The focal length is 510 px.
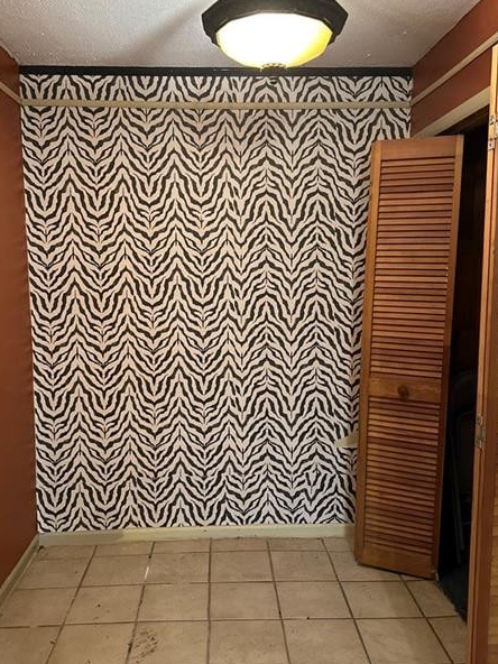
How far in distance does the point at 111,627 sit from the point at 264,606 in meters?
0.67

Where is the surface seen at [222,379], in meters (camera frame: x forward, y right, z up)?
(2.80, -0.15, -0.26)

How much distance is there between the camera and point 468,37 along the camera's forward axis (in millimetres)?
2136

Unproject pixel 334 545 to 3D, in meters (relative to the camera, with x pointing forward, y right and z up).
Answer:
(2.83, 0.47, -1.17)

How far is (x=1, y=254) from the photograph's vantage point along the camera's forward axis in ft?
7.56

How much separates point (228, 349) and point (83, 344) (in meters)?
0.78

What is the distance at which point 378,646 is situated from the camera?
2070 mm

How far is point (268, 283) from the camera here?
276cm

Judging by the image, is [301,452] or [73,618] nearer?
[73,618]

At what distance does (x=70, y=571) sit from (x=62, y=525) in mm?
308

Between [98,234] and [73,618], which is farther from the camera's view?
[98,234]

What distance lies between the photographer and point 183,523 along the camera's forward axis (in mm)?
2868

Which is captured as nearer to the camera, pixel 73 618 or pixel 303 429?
pixel 73 618

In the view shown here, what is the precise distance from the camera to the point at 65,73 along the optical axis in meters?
2.57

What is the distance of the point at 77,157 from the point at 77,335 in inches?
36.5

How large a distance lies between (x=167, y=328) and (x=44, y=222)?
84 cm

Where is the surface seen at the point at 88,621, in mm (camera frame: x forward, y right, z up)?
(2181, -693, -1247)

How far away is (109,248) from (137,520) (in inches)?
59.5

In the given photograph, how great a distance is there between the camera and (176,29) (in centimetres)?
219

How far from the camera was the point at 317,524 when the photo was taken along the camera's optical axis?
9.57 ft

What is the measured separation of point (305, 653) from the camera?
2021 millimetres
